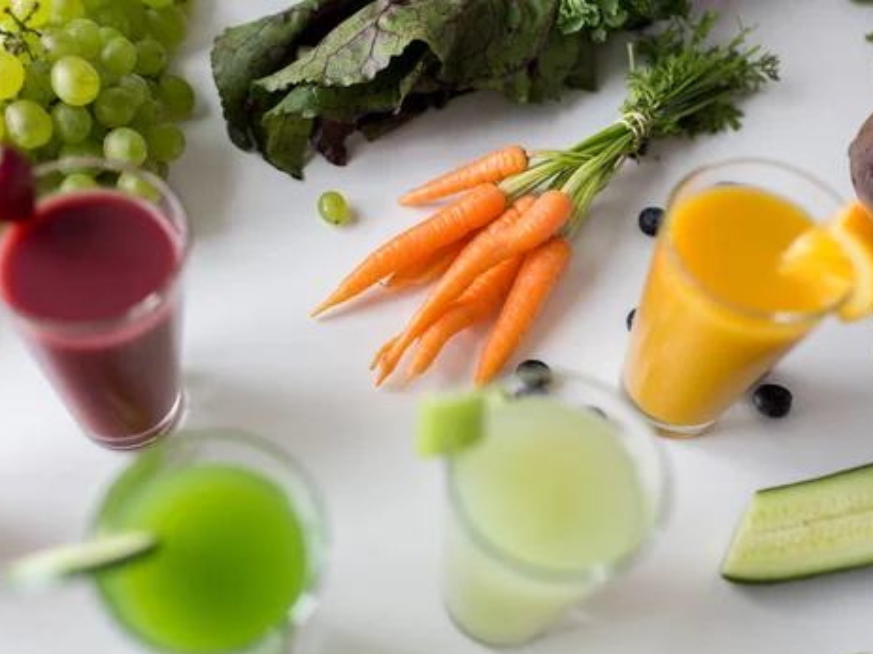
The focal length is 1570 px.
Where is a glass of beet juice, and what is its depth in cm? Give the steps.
Location: (98, 293)
Edge pixels: (65, 161), (132, 447)
Span in the image = √((132 − 65)² + (447 − 161)²) = 294 px
Real span ≈ 11.7 cm
Depth = focal length × real span / span in the image = 1570 × 11.7 / 294 = 62.5 cm
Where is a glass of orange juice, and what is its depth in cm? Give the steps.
Location: (732, 289)
Edge pixels: (649, 417), (806, 174)
Span in the image = √((806 − 649)² + (417 − 174)²) = 289 px
Real span ≈ 11.9 cm
Depth = focal length × real span / span in the image = 1570 × 11.9 / 289 = 64.6 cm
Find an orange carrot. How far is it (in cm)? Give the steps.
Location: (479, 264)
Edge pixels: (376, 379), (566, 195)
Span in the image = √((566 − 376)² + (379 − 195)²) = 264 px
Real span ≈ 12.0 cm
Depth = focal length × real span / span in the image = 1570 × 12.0 / 264 = 71.4 cm
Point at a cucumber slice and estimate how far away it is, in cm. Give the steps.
Location: (80, 558)
Edge pixels: (8, 577), (157, 539)
Span in the image = √((157 − 8)² + (577 − 539)²) = 154 px
Real span ≈ 5.1 cm
Depth = focal length × real span / span in the image = 1570 × 5.1 / 154 = 52.0 cm
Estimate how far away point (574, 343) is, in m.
0.723
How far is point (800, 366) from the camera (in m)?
0.714
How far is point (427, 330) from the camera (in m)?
0.712
